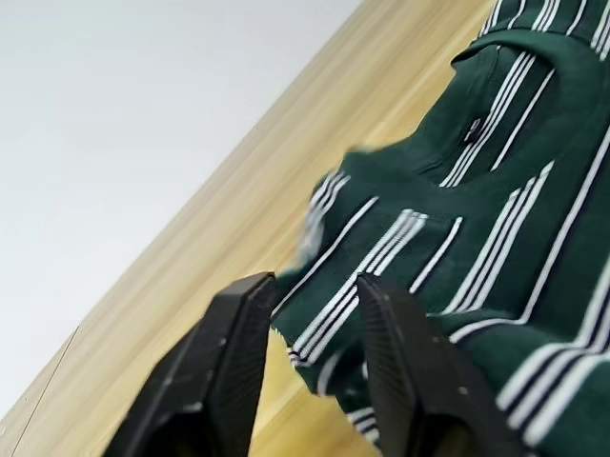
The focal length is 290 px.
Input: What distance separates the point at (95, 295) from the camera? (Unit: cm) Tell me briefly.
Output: Around 50.3 cm.
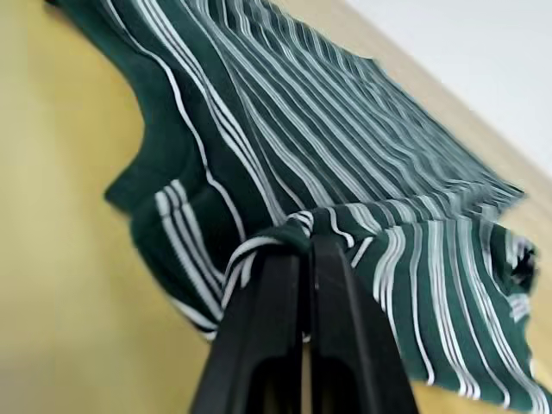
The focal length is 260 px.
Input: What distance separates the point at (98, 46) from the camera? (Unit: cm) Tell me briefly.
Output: Around 16.3 cm.
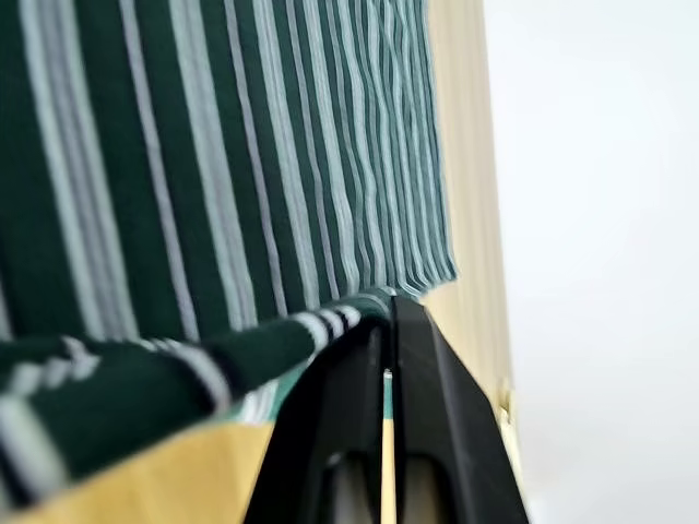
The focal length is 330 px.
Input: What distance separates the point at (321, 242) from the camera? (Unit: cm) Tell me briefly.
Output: Around 17.4 cm.
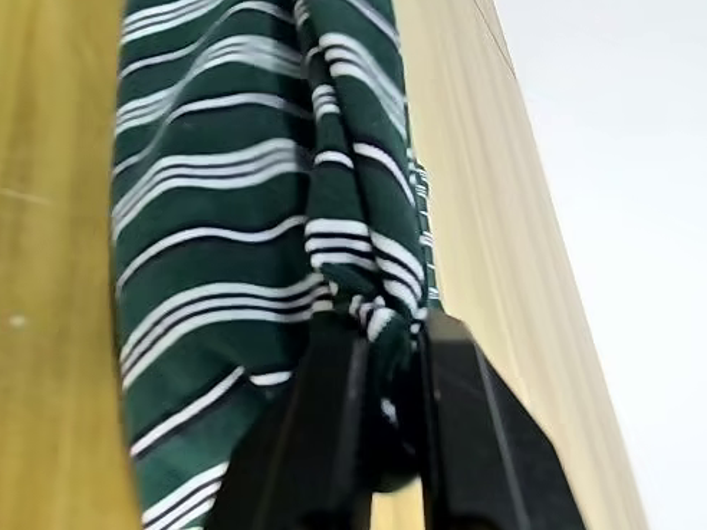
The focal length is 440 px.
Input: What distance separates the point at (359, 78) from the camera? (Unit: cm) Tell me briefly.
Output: Around 11.2 cm.
